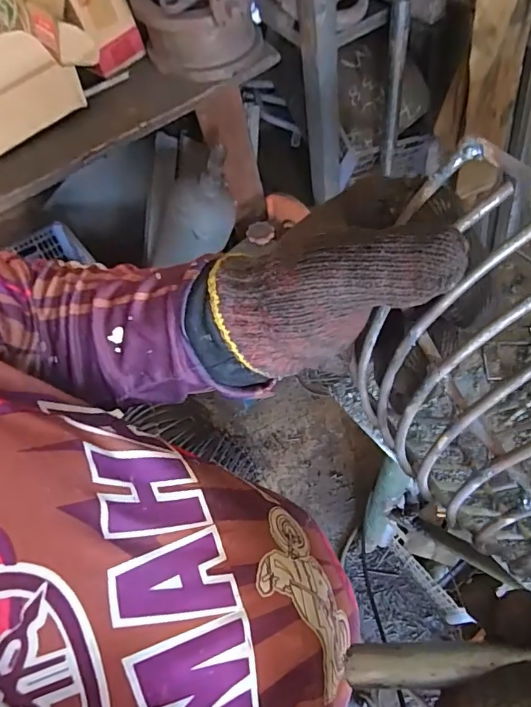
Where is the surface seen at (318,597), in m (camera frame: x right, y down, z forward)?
(0.038, 0.171, 0.305)

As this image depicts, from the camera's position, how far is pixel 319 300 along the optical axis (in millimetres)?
208

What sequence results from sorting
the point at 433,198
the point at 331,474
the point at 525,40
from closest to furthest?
the point at 433,198, the point at 525,40, the point at 331,474

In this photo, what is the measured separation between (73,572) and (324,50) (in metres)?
1.10

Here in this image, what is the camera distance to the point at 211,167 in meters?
1.14

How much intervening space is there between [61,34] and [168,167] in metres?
0.57

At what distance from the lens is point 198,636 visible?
242mm

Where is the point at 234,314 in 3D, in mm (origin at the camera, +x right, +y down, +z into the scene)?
(-12, -15, 262)

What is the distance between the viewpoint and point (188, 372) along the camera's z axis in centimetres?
31.2

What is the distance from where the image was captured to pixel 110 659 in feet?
0.65

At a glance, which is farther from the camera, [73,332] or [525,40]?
[525,40]

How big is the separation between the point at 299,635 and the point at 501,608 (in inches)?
5.06

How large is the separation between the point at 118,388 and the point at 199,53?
907 millimetres

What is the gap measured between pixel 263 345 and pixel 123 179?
4.690 ft

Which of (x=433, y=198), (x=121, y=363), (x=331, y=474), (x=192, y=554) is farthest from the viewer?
(x=331, y=474)

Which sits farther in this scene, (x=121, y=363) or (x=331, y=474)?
(x=331, y=474)

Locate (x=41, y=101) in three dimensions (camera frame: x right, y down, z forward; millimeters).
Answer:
(-357, -401, 978)

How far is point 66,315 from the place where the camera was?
12.75 inches

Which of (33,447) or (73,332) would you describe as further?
(73,332)

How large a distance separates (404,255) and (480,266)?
2.9 cm

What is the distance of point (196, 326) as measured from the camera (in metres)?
0.28

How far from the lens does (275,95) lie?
58.49 inches

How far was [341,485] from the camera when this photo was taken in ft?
4.31
